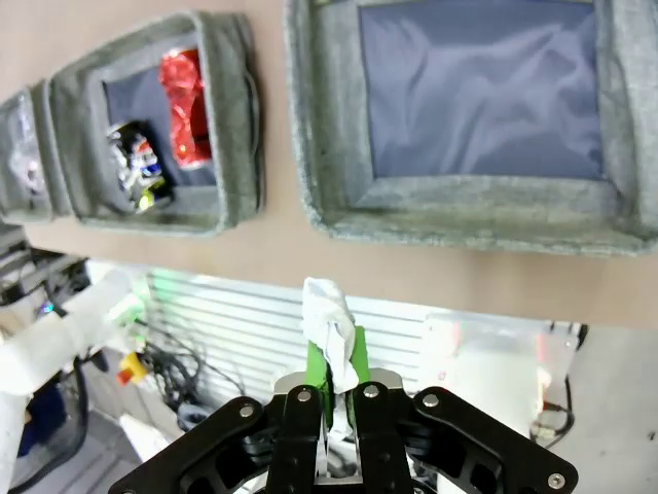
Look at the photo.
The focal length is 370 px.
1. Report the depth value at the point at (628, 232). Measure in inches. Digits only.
10.1
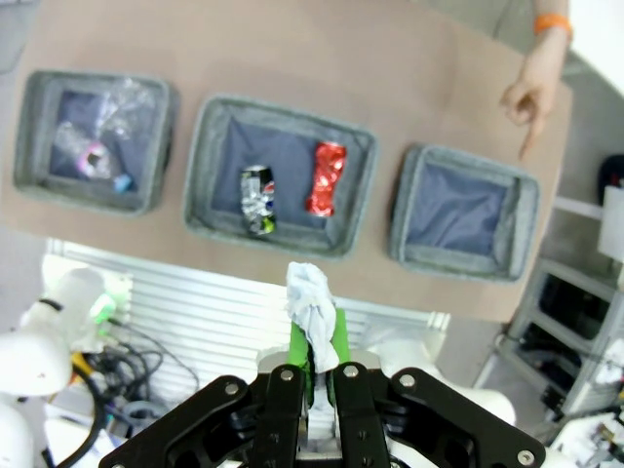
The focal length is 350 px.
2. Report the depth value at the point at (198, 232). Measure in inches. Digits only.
21.4
